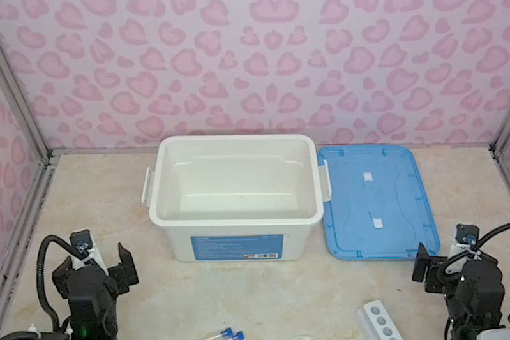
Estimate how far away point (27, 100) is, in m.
1.140
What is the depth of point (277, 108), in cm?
117.0
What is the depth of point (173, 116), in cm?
119.3
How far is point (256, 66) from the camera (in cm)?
108.0
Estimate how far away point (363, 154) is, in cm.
122.0
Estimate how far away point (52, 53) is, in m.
1.054
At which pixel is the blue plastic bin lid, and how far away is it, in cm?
(377, 191), 113.6 cm
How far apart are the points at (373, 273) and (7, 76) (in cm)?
90.9
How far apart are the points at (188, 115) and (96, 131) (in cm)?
24.3
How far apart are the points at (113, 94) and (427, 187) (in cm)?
78.0
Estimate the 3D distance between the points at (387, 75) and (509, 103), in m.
0.328
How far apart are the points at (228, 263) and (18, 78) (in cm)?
63.7
